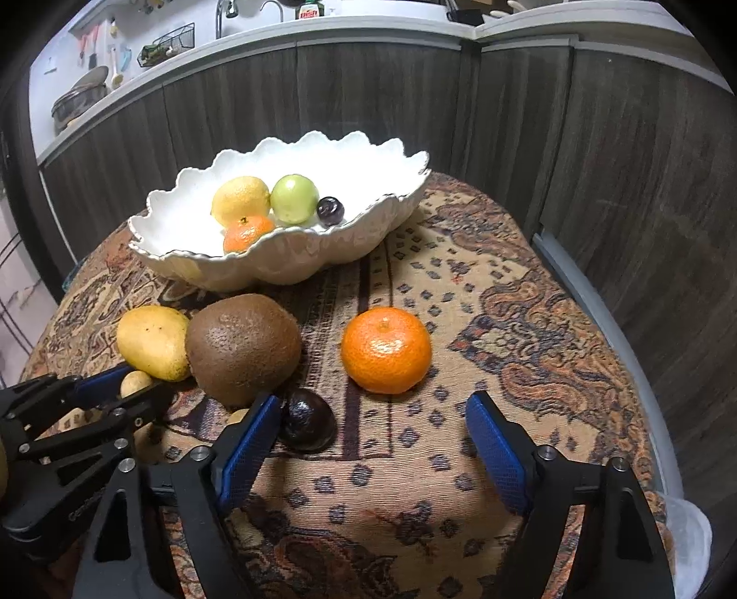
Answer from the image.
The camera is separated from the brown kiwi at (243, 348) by 118 millimeters.
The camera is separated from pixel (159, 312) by 145 millimeters.
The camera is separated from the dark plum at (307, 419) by 115 millimeters.
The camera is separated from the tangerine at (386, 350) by 128 millimeters.
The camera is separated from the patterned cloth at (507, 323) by 176 millimeters.
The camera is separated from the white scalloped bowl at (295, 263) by 155 millimeters.
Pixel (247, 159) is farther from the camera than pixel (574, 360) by 150 millimeters.
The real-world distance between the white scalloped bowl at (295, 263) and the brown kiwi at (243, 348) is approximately 59 millimeters.
